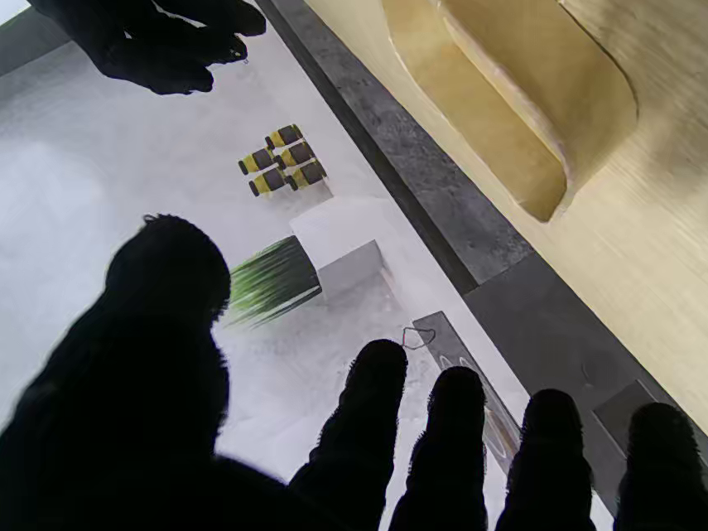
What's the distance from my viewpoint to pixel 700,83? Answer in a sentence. In this image, the depth of pixel 700,83 is roughly 13.5 cm.
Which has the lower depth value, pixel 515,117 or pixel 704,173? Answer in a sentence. Measured from the camera, the closer of pixel 515,117 and pixel 704,173 is pixel 704,173.
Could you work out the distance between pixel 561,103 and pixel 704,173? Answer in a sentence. distance from pixel 561,103 to pixel 704,173 is roughly 5.8 cm
